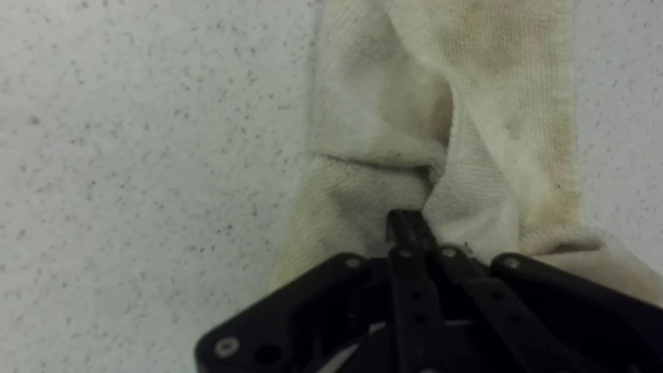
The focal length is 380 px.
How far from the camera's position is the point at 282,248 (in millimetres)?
161

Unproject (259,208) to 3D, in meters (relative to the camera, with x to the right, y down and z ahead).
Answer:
(-0.031, 0.009, 0.158)

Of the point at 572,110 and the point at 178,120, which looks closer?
the point at 178,120

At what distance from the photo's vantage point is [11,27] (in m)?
0.13

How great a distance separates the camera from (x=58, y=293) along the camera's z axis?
144mm

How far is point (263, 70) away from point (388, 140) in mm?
57

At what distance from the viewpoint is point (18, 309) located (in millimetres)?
141

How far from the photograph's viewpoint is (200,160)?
150mm

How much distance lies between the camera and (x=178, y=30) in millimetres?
140

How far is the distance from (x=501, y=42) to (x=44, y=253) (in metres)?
0.20

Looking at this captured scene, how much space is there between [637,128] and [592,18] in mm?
65

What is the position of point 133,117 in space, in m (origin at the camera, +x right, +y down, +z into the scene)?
(-0.074, -0.026, 0.141)

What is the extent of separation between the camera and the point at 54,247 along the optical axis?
141 mm

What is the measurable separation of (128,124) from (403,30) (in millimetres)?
114

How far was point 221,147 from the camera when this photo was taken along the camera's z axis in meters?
0.15

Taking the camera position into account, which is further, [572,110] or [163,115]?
[572,110]

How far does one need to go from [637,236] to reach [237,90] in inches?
9.05

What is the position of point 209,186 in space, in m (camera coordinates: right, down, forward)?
(-0.050, 0.000, 0.152)

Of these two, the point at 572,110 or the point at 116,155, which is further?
the point at 572,110

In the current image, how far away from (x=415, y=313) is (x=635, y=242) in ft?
0.65

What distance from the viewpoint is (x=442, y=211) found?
161 millimetres
